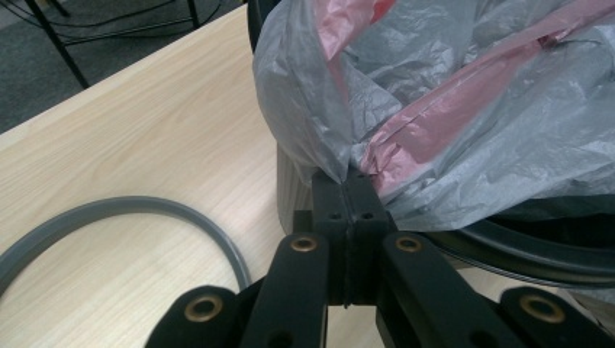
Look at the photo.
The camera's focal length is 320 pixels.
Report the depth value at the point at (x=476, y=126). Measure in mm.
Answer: 116 mm
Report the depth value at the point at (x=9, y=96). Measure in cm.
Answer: 108.9 cm
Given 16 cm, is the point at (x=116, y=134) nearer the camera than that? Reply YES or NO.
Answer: NO
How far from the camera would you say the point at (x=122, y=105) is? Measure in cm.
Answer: 40.0 cm
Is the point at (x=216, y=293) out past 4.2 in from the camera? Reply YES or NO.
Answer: NO
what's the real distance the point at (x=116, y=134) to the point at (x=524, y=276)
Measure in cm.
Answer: 42.1 cm
